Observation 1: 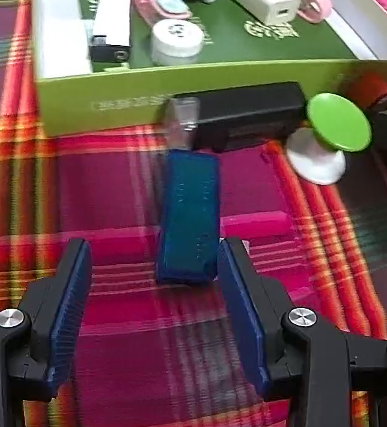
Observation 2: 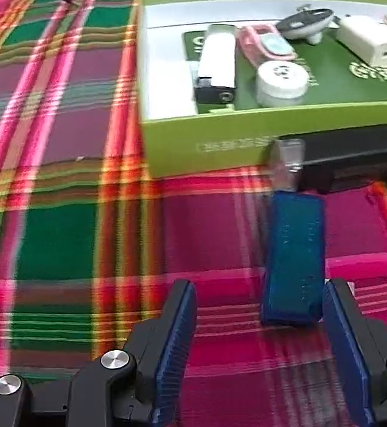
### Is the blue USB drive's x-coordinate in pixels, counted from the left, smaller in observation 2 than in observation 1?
no

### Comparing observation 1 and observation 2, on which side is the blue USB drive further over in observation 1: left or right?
left

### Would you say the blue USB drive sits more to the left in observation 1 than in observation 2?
yes

